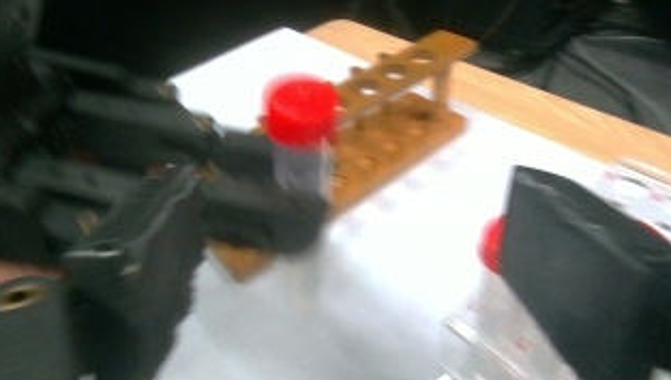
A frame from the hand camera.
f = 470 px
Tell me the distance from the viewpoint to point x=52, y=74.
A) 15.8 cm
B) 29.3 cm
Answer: A) 15.8 cm
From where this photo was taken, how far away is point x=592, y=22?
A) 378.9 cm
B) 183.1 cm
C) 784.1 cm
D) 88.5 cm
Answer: B) 183.1 cm
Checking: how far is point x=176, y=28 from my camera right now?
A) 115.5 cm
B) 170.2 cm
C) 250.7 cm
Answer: A) 115.5 cm
